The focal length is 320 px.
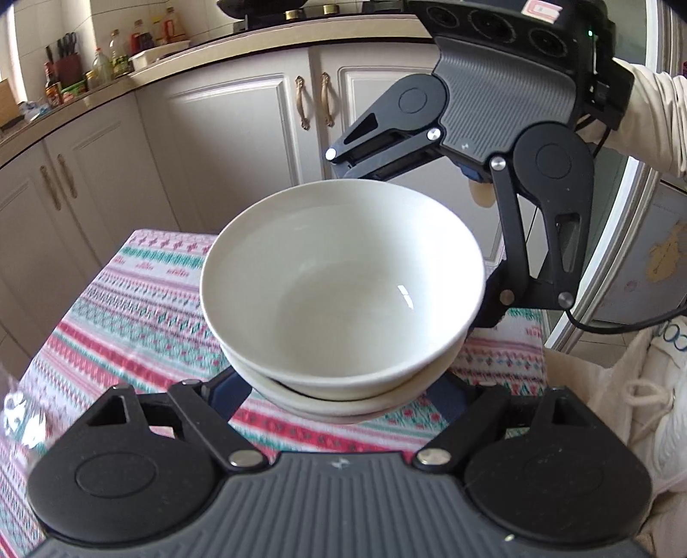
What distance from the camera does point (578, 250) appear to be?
108 mm

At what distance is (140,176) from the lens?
898 millimetres

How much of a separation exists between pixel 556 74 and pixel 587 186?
5.4 centimetres

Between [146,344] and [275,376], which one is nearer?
[275,376]

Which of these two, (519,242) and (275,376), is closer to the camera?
(275,376)

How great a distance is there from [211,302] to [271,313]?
3.7 centimetres

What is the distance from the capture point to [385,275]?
0.163 meters

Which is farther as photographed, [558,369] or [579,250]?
[558,369]

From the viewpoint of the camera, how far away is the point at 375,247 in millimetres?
163

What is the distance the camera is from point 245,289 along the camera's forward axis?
14.1 centimetres

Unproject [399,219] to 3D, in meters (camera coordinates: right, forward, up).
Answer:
(0.030, 0.155, 0.035)

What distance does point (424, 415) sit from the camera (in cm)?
22.5

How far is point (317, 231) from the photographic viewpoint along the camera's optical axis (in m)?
0.165

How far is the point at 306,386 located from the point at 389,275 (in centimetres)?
8.4

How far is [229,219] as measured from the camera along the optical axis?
104.8 cm

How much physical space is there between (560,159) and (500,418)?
0.373ft

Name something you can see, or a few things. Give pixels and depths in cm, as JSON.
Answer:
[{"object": "striped tablecloth", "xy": [129, 325], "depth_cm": 31.2}]

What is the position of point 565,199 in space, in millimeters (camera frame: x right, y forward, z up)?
(99, 111, 39)
